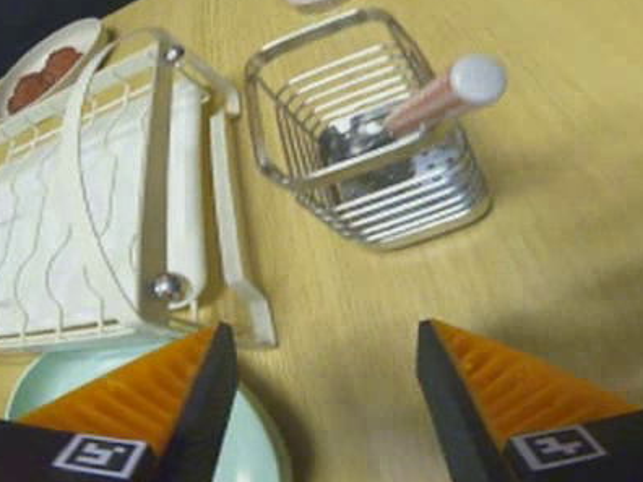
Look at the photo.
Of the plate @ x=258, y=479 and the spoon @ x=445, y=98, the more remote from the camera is the plate.
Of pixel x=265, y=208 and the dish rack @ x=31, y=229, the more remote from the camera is the dish rack @ x=31, y=229.
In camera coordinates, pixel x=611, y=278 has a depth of 23.4 cm.
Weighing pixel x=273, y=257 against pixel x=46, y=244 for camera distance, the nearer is pixel x=273, y=257.
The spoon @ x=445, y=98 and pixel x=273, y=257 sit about 19.5 cm from each other.
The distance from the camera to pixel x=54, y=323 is 35.7 cm.
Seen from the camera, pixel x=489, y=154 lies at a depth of 29.5 cm.
